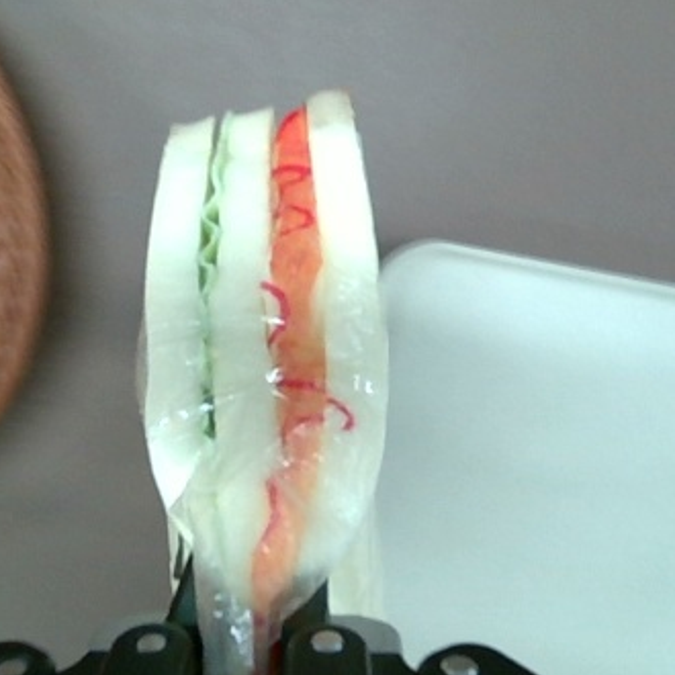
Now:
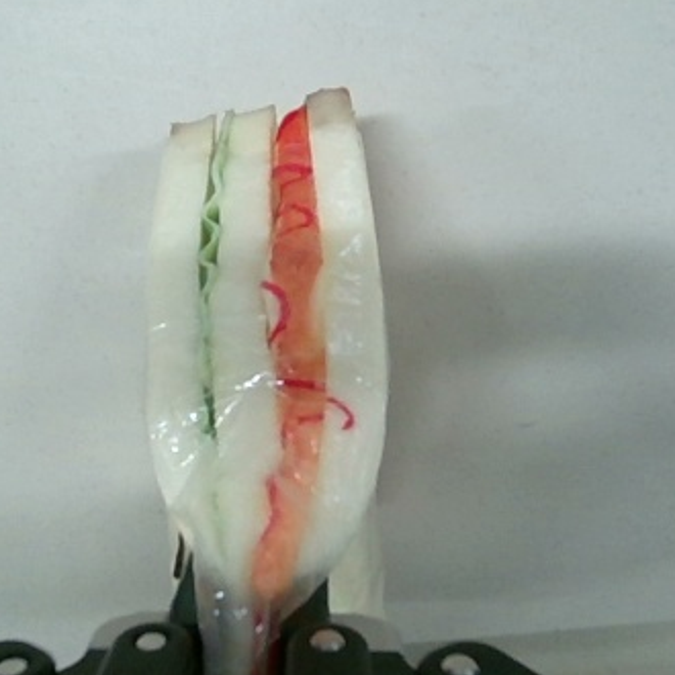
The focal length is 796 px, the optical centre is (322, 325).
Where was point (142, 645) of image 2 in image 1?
on the gripper
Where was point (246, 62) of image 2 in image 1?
[663, 394]
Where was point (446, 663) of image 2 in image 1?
on the gripper
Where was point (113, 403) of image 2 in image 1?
[518, 545]
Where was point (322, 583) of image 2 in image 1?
on the gripper
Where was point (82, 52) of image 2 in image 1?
[581, 363]
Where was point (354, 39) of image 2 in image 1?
out of view
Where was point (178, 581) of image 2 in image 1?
on the gripper
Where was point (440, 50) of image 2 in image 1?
out of view
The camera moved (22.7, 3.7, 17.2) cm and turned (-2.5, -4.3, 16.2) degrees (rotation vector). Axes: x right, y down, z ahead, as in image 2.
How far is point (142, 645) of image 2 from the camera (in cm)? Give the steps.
Same point in image 1: it moves with the camera, so can't triangulate
Depth by eye: about 11.6 cm
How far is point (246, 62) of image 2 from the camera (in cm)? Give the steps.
Same point in image 1: (663, 394)
Lens distortion: small
Corrected for the turn = (663, 394) rotated by (2.5, 4.3, -16.2) degrees = (736, 252)
Disparity in x = 736 - 246 = 490 px
Pixels from centre = 736 - 322 = 414 px
Depth = (focal length * move right - pixels from centre * move ahead) / disparity = (796 * 22.7 - 414 * 17.2) / 490 = (18069.2 - 7120.8) / 490 = 10948.4 / 490 = 22.3 cm
